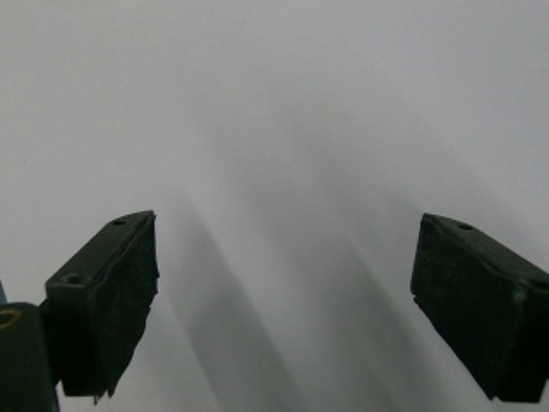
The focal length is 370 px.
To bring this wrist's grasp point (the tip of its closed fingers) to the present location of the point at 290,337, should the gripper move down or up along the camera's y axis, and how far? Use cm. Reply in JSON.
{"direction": "down", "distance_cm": 3.2}

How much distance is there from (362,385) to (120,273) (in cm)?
7.4

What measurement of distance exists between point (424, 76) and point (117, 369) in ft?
0.47

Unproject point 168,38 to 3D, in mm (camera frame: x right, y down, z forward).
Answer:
(-45, -72, 157)

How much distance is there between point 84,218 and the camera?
0.411 ft

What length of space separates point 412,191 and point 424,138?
0.02m

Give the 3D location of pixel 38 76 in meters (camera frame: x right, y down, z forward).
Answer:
(-0.100, -0.055, 0.150)

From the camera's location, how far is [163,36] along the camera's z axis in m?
0.16

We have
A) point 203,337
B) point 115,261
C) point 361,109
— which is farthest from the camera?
point 361,109

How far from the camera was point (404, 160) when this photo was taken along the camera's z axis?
5.24 inches

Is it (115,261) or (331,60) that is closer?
(115,261)

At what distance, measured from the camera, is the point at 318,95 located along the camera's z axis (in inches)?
5.68

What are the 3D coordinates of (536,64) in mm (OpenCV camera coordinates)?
(99, -54, 149)

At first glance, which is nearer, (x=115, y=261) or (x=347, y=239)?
(x=115, y=261)

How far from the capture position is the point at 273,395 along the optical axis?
0.343 feet

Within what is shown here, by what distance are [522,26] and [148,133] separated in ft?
0.51

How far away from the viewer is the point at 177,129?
13.9 centimetres

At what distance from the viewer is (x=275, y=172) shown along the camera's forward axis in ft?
0.43

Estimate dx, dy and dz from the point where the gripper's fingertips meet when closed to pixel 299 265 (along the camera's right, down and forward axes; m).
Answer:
(0.007, 0.012, 0.006)

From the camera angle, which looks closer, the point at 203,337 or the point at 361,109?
the point at 203,337

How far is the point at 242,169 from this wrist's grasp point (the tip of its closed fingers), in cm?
3.0

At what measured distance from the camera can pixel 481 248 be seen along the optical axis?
77 millimetres

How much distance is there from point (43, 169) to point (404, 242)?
13.0cm

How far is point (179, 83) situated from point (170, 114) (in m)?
0.01

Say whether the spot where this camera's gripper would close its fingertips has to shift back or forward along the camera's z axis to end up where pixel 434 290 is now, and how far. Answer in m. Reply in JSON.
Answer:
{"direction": "back", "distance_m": 0.027}

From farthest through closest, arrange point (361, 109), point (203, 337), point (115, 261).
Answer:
1. point (361, 109)
2. point (203, 337)
3. point (115, 261)

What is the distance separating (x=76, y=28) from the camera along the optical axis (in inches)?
6.31
